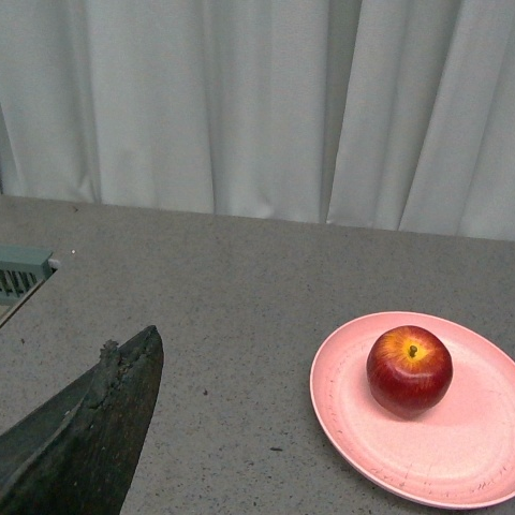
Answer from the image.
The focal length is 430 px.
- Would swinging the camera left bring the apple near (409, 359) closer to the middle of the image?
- No
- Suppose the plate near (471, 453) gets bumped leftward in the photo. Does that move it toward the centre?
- Yes
